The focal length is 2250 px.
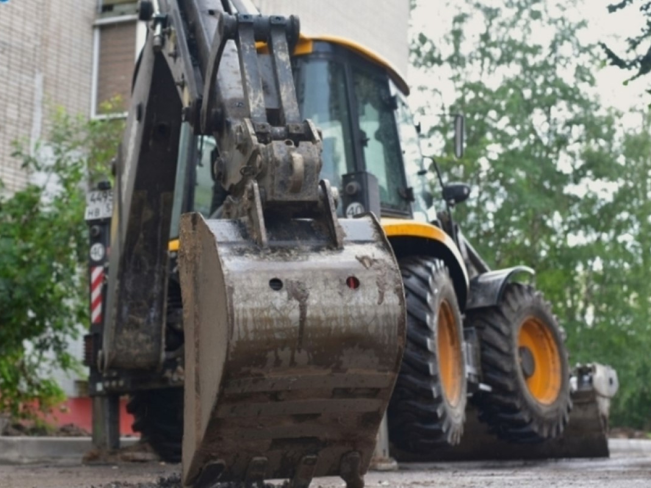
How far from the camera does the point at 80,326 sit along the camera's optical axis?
82.7 ft

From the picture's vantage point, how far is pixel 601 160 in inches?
1810

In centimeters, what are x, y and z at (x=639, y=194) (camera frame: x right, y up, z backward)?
(649, 103, -4667)

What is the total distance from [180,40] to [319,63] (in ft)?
18.6

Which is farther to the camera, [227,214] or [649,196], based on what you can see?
[649,196]

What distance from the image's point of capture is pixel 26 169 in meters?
27.8

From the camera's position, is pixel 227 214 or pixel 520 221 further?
pixel 520 221

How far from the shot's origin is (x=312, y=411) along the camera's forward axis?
7716 millimetres

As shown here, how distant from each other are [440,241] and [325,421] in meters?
8.70

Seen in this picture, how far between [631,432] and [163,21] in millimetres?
35922

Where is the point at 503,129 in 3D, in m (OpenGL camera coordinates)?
(3.65, 2.36, -46.22)

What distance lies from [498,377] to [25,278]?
600 centimetres

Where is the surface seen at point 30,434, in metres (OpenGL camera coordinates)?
(-2.96, -1.92, -22.63)

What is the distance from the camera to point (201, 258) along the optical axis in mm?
8040

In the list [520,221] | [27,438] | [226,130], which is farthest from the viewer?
[520,221]

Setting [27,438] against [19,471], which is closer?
[19,471]

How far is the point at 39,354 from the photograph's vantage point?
2405 centimetres

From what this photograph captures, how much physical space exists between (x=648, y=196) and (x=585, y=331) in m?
3.94

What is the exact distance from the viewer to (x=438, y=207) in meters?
20.7

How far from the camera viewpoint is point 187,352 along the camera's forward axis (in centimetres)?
824

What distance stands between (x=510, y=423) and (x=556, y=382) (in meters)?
1.72

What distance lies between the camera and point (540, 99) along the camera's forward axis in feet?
152

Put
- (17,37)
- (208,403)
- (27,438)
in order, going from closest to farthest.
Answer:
(208,403), (27,438), (17,37)
